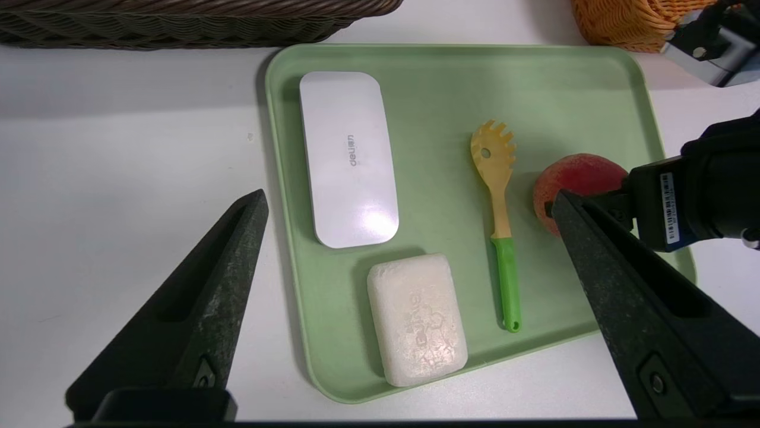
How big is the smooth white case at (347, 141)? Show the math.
Real span ~ 13.0 cm
Edge pixels: (339, 72), (359, 246)
Span in the image = sqrt((359 - 339)**2 + (246 - 72)**2) = 175 px
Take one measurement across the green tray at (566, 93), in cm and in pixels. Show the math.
Real span ~ 27.4 cm
Edge pixels: (454, 46), (498, 361)
Span in the image = sqrt((498 - 454)**2 + (361 - 46)**2) = 318 px
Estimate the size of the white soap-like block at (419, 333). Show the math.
Real span ~ 8.5 cm
Edge pixels: (404, 259), (429, 380)
Span in the image = sqrt((429 - 404)**2 + (380 - 259)**2) = 124 px
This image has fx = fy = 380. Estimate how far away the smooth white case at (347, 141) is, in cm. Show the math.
Distance from the camera = focal length * real span / span in the image = 380 * 13.0 / 175 = 28.2 cm
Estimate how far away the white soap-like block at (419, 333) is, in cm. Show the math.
Distance from the camera = focal length * real span / span in the image = 380 * 8.5 / 124 = 26.0 cm
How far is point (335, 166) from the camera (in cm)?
26.7
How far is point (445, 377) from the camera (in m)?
0.278
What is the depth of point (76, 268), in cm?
24.4
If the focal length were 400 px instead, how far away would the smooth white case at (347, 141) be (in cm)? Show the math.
Distance from the camera = focal length * real span / span in the image = 400 * 13.0 / 175 = 29.7 cm
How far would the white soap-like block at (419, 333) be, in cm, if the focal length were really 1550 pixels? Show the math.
Distance from the camera = focal length * real span / span in the image = 1550 * 8.5 / 124 = 106.2 cm
